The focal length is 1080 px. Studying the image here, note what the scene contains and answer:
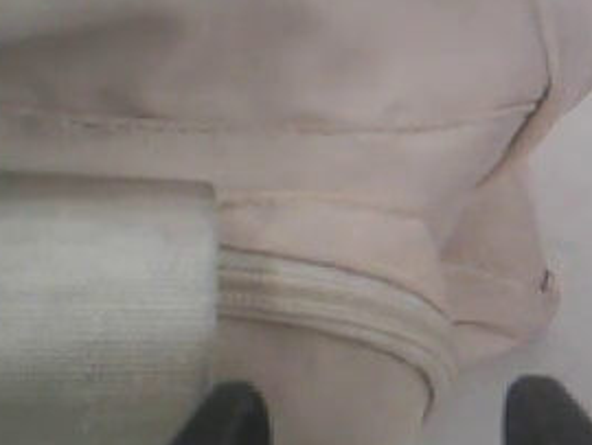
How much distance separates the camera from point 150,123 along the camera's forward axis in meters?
0.20

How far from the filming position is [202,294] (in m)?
0.17

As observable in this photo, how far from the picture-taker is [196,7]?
0.619 feet

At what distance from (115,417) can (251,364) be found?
0.03m

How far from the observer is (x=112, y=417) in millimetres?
177

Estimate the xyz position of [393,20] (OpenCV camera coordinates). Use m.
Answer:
(0.019, -0.039, 0.209)

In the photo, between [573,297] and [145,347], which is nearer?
[145,347]

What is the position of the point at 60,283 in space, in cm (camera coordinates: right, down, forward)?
(-3.8, 1.0, 17.8)

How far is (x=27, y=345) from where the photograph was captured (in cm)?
17.7

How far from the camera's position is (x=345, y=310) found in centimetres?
18.9

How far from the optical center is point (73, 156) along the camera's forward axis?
0.19 m

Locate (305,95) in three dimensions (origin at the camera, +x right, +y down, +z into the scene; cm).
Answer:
(0.2, -2.4, 20.3)

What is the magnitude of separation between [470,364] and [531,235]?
6.0 cm

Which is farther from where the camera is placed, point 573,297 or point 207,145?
point 573,297

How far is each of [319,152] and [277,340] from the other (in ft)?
0.12

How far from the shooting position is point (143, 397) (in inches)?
6.90

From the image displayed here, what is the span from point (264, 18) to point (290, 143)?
0.077 feet

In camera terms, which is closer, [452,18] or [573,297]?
[452,18]

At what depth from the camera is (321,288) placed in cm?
18.7

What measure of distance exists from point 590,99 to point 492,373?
0.573 feet

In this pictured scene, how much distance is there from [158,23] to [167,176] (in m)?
0.03
